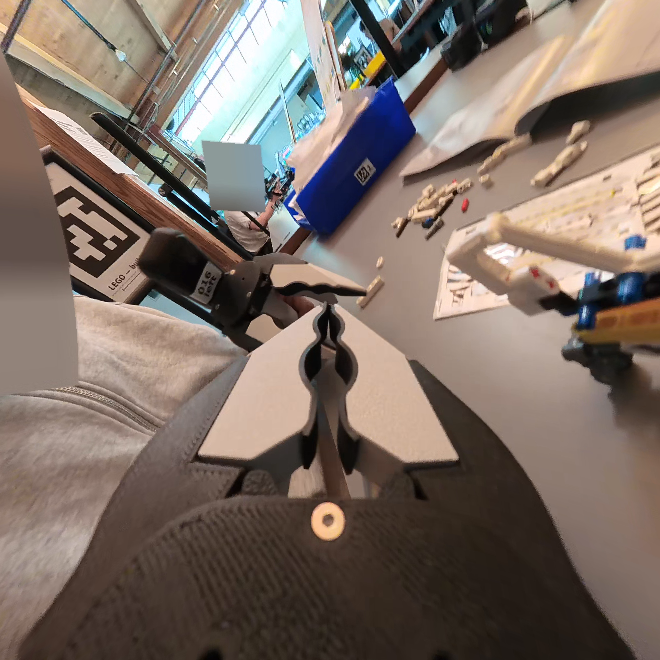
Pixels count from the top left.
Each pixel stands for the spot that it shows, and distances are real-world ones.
* **straight-line distance pixel (341, 422) to pixel (321, 378):** 8.6 inches.
* **depth to pixel (341, 422):** 3.1 inches.
* **range pixel (654, 404) to pixel (154, 194):** 85.6 inches.
* **estimated depth of pixel (321, 378):** 11.6 inches.
* **sensor-to-pixel (173, 94) distance:** 191.3 inches.
